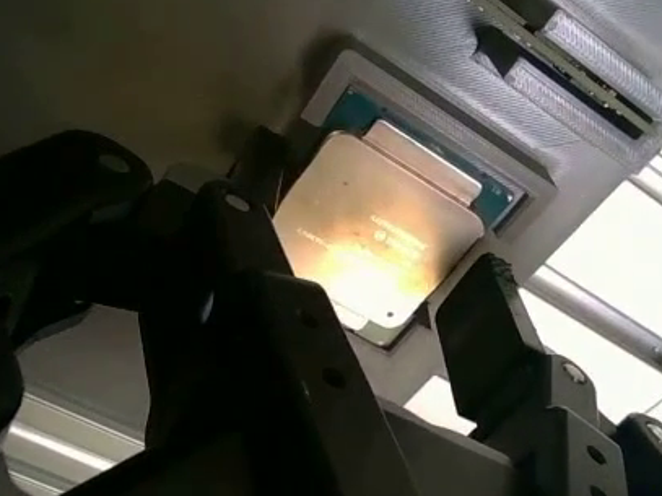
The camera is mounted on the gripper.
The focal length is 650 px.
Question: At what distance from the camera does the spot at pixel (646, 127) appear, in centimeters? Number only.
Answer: 12.1

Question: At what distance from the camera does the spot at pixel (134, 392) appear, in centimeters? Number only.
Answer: 19.1

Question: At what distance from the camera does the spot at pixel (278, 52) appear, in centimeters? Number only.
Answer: 13.8

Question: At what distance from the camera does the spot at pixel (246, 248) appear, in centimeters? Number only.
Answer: 10.1

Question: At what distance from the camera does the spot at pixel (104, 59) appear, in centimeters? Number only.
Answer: 14.0

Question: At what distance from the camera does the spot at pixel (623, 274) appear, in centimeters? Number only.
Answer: 17.5

